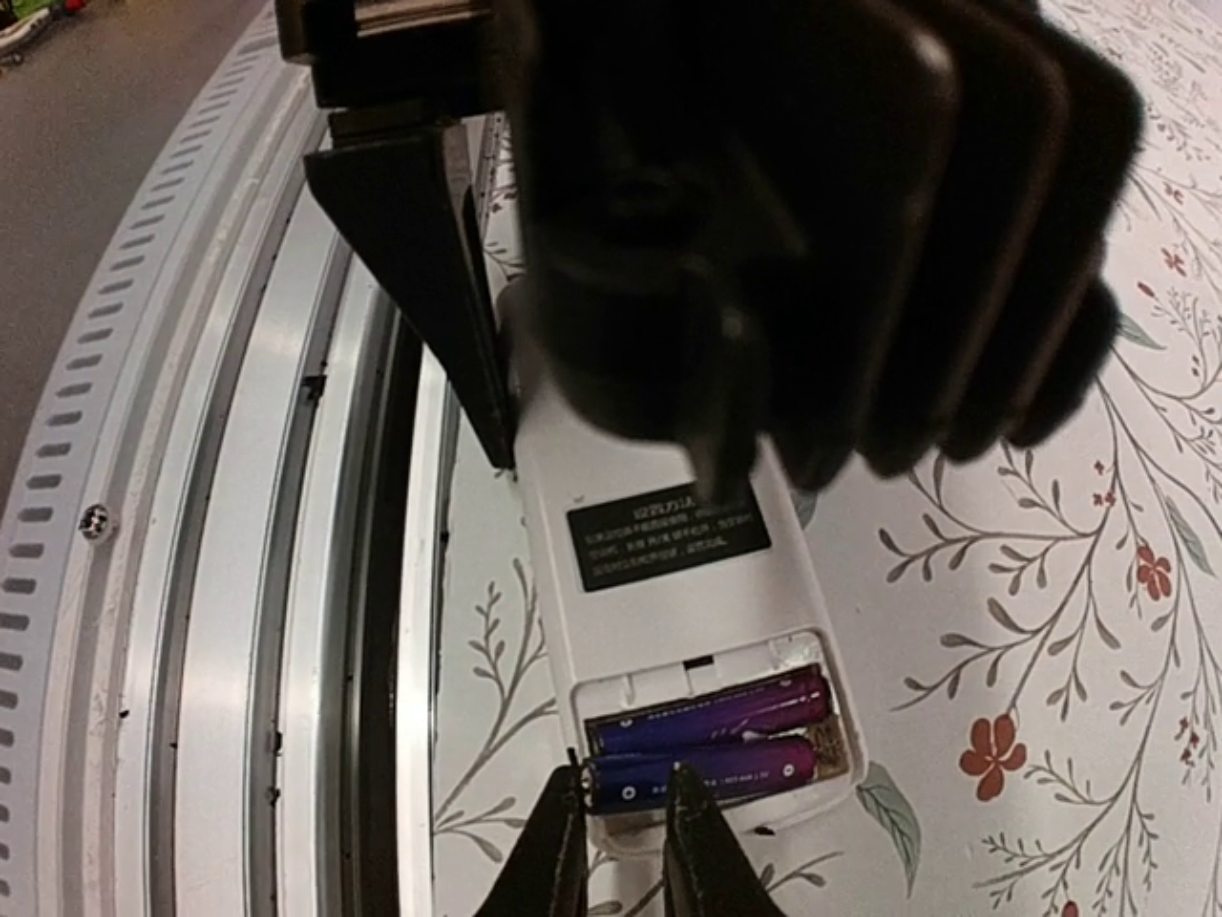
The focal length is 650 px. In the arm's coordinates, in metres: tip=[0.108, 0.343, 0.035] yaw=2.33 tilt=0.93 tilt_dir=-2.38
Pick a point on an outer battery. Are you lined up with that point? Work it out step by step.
Outer battery: at (736, 774)
Spot straight below the gripper: (624, 785)
Error right in the image ≈ 0.020 m
Error up in the image ≈ 0.001 m
Image right, in the arm's axes = (cos(yaw), sin(yaw)) = (cos(2.33), sin(2.33)) = (-0.688, 0.725)
Image up, in the arm's axes = (-sin(yaw), cos(yaw)) = (-0.725, -0.688)
Move = error right * image right + error up * image up = 0.020 * (-0.688, 0.725) + 0.001 * (-0.725, -0.688) = (-0.014, 0.014) m
Target = tip + move = (0.108, 0.343) + (-0.014, 0.014) = (0.094, 0.357) m
Length of the move = sqrt((-0.014)^2 + 0.014^2) = 0.01980 m
Lined up (within 0.02 m)? 0.01980 < 0.02, so yes
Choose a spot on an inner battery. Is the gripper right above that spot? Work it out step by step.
Inner battery: at (707, 717)
Spot straight below the gripper: (624, 785)
Error right in the image ≈ 0.015 m
Error up in the image ≈ 0.012 m
Image right, in the arm's axes = (cos(yaw), sin(yaw)) = (cos(2.33), sin(2.33)) = (-0.688, 0.725)
Image up, in the arm's axes = (-sin(yaw), cos(yaw)) = (-0.725, -0.688)
Move = error right * image right + error up * image up = 0.015 * (-0.688, 0.725) + 0.012 * (-0.725, -0.688) = (-0.019, 0.003) m
Target = tip + move = (0.108, 0.343) + (-0.019, 0.003) = (0.089, 0.346) m
Length of the move = sqrt((-0.019)^2 + 0.003^2) = 0.019 m
Lined up (within 0.02 m)? 0.019 < 0.02, so yes
